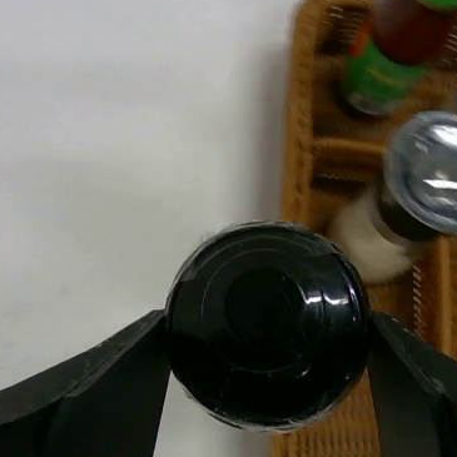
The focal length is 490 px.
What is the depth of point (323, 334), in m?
0.127
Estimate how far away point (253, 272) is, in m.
0.129
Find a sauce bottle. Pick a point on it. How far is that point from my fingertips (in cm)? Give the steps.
Where the fingertips would meet: pixel (268, 323), depth: about 14.9 cm
Sauce bottle: pixel (406, 30), depth: about 27.9 cm
Forward = object depth - fingertip depth = 27.9 - 14.9 = 13.0 cm
Right of the fingertips: about 7.5 cm
Down from the fingertips: about -15.3 cm
Straight-line distance = sqrt(forward^2 + right^2 + down^2) = sqrt(13.0^2 + 7.5^2 + (-15.3)^2) = 21.4 cm
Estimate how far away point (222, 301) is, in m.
0.128
